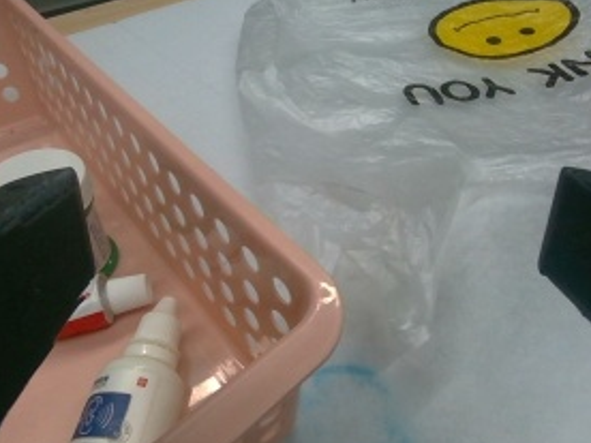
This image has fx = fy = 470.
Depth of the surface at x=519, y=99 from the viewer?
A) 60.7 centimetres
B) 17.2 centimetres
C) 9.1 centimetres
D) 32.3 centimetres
D

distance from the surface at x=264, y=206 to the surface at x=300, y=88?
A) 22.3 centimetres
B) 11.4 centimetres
B

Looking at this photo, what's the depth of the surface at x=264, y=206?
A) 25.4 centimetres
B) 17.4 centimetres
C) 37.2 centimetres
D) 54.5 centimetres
A

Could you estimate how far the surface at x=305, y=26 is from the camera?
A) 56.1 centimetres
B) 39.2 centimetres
B

